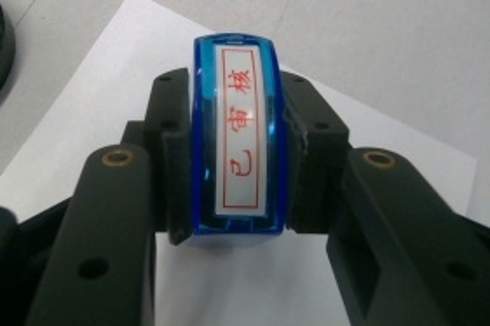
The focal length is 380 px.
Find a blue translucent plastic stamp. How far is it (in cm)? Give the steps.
Position in the image: (239, 133)
Endpoints: (239, 35), (239, 232)
Apparent size = 232 - 35 = 197 px
Actual size ~ 4.9 cm
Distance from the camera = focal length * actual size / apparent size = 380 * 4.9 / 197 = 9.5 cm
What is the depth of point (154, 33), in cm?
14.7
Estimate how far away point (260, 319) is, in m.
0.119
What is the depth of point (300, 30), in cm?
15.3
